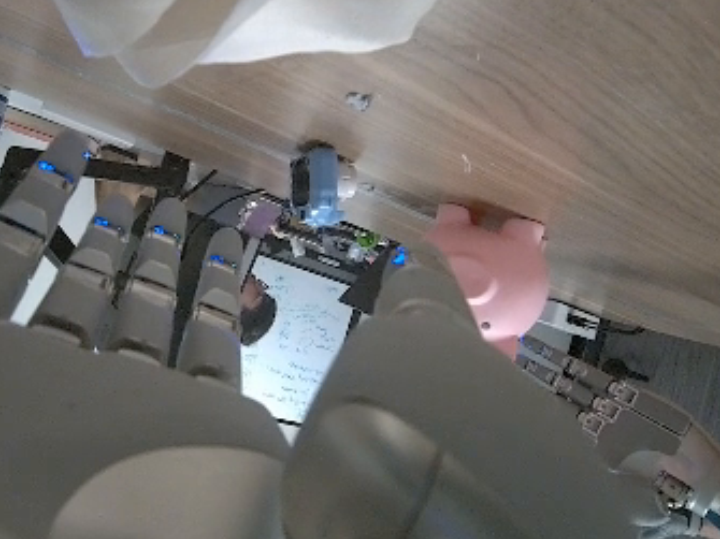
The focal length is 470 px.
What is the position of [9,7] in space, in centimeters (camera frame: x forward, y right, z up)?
(26.3, -23.2, 16.4)

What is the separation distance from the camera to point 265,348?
2563mm

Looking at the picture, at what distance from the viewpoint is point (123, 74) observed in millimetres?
345

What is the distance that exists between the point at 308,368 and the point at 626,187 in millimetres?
2501

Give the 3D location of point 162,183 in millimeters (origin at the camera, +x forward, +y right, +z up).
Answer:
(700, -312, 126)

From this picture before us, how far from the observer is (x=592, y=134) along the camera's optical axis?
26.9cm

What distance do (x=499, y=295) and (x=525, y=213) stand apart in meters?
0.071

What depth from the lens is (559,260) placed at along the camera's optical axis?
65.0cm

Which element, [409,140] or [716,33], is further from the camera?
[409,140]

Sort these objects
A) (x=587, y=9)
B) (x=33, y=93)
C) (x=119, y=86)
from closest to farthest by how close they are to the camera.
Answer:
(x=587, y=9) → (x=119, y=86) → (x=33, y=93)

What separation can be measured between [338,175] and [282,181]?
24.1cm

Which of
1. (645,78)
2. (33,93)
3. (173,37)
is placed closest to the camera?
(173,37)

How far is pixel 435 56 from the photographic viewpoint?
0.220 meters

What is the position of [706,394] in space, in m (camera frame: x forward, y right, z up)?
(2.213, 1.208, -0.411)

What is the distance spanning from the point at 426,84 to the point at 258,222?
596mm

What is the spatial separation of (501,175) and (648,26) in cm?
19.1

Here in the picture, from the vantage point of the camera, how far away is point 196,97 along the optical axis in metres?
0.359

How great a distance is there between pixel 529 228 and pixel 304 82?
26.9 centimetres

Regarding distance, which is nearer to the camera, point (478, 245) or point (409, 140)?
point (409, 140)

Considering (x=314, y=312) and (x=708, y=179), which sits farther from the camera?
(x=314, y=312)

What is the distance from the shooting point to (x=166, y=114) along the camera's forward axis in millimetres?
443

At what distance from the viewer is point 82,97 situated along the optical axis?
1.529ft

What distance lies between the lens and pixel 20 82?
47.0 cm
